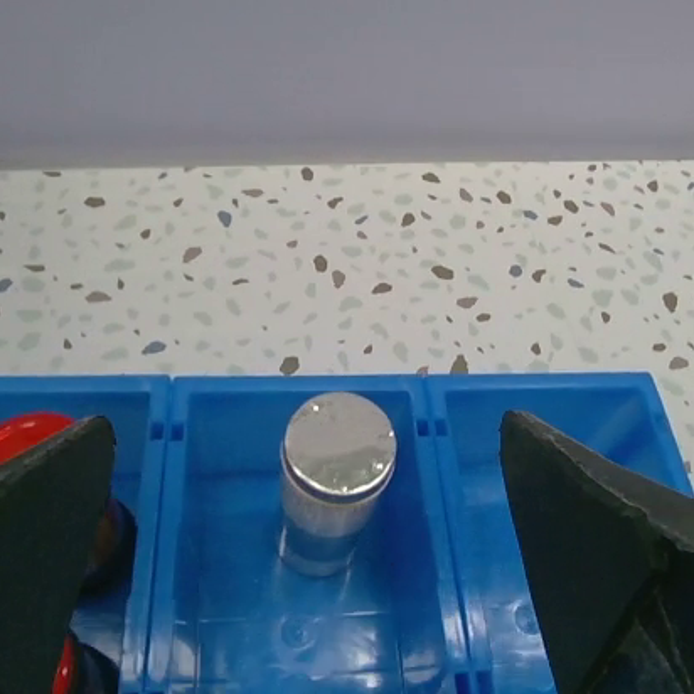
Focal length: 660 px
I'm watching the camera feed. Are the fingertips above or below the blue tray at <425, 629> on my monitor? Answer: The fingertips appear above the blue tray at <425, 629> in the picture.
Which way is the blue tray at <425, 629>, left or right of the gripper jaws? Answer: Right, that's it.
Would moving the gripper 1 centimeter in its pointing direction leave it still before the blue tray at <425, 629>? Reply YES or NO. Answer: YES
